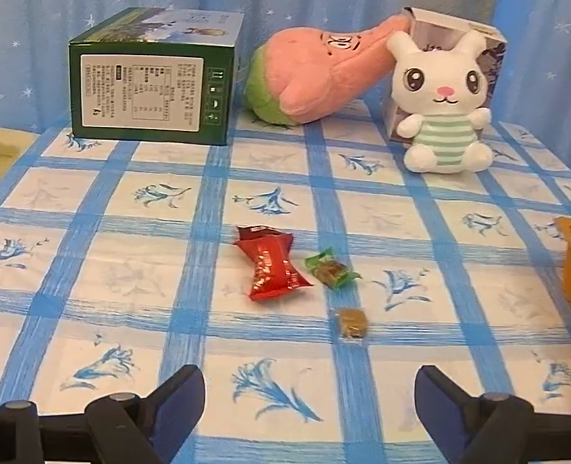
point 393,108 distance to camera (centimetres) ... 67.8
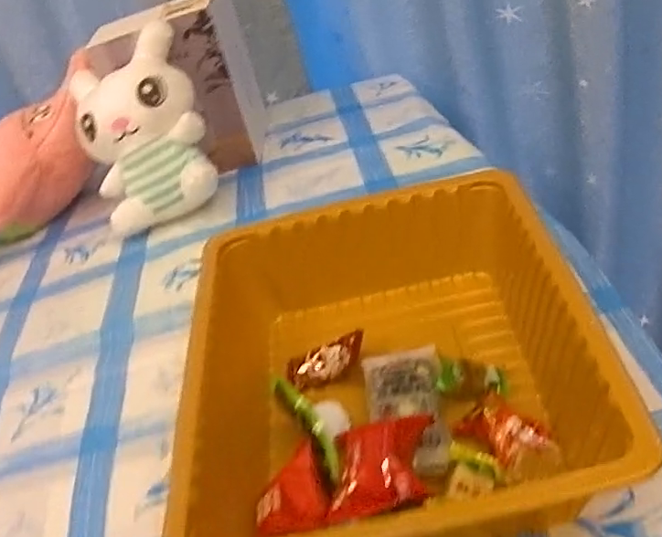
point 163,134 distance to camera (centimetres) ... 63.0
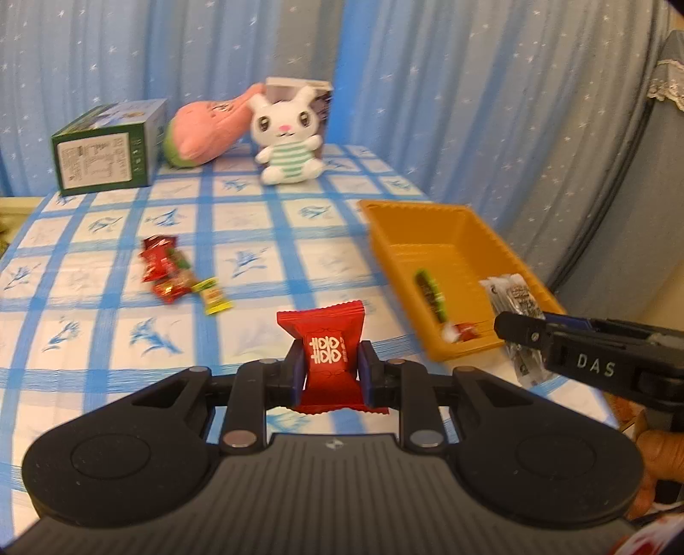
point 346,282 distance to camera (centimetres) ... 42.1
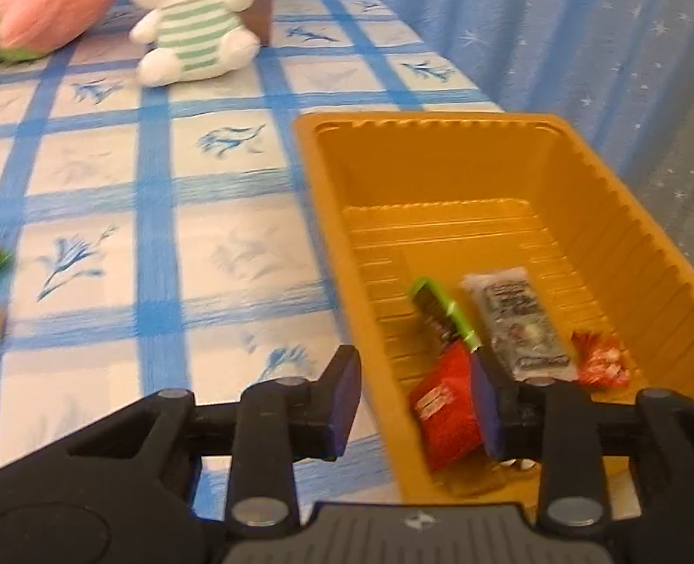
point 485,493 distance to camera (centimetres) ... 23.7
